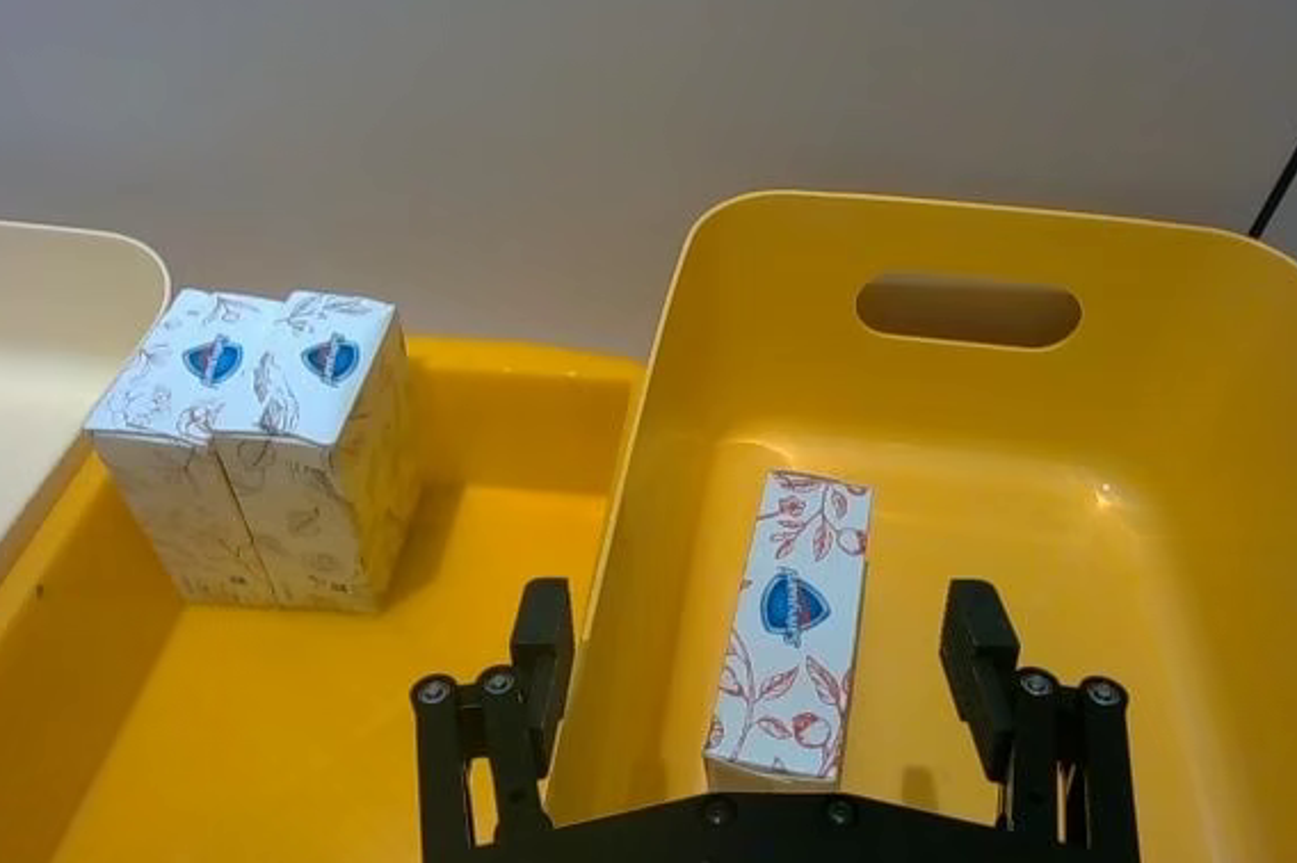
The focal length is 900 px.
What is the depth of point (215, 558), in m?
0.295
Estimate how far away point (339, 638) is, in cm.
31.6
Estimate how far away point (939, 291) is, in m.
0.334
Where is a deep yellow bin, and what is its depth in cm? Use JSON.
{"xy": [1250, 567], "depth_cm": 29.3}
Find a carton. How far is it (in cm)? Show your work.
Location: (798, 567)
Endpoints: (733, 618), (857, 639)
Apparent size = sqrt((857 - 733)^2 + (639 - 618)^2) = 126 px
Real size ≈ 3.5 cm
Distance from the camera = focal length * real size / apparent size = 900 * 3.5 / 126 = 25.0 cm
